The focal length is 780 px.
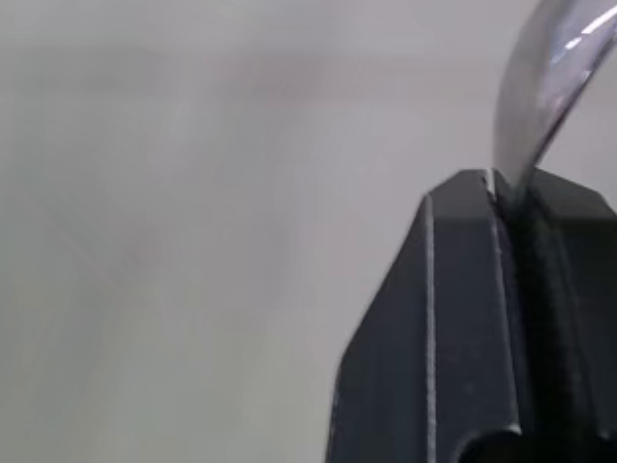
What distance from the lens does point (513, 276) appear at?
7.0 cm

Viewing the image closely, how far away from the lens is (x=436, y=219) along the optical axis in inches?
2.95

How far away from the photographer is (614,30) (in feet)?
0.24

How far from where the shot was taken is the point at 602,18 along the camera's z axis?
0.07 meters

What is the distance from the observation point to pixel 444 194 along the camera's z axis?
0.264 feet

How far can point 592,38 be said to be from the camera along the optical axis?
7.4 centimetres

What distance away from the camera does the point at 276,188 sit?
193 mm

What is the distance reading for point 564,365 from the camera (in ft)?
0.20

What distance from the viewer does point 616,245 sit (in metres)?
0.07
